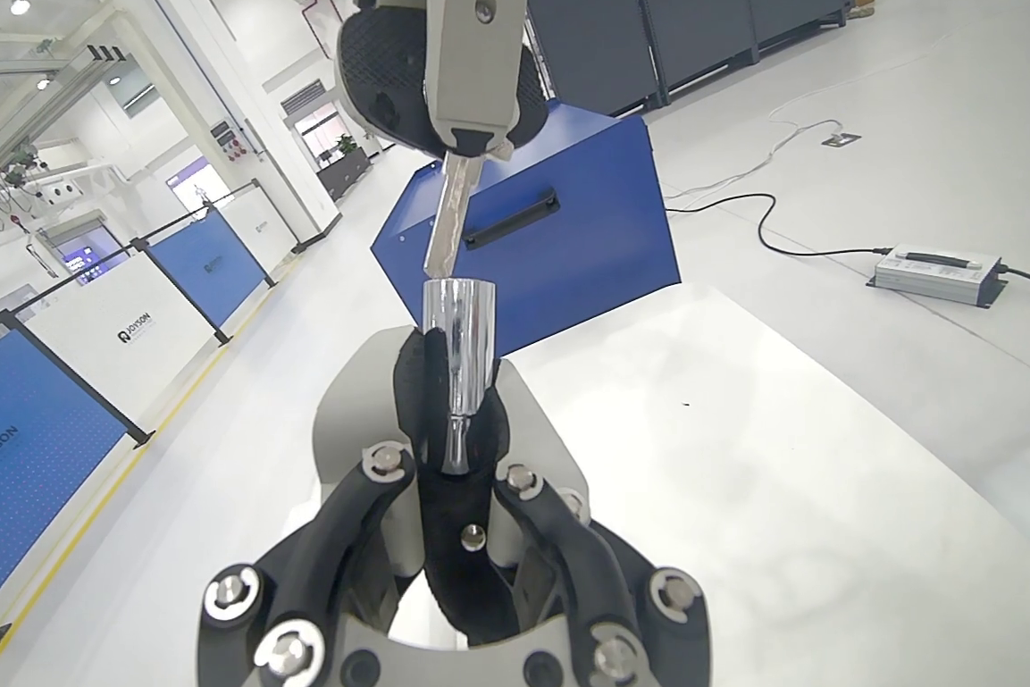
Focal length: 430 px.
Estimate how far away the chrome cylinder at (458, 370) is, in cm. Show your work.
Actual span ~ 4.8 cm
Edges: (458, 279), (458, 473)
Apparent span = 473 - 279 = 194 px
Distance from the camera = focal length * actual span / apparent span = 430 * 4.8 / 194 = 10.6 cm
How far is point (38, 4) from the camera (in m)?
3.928
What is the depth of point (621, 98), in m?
3.600
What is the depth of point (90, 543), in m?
2.222
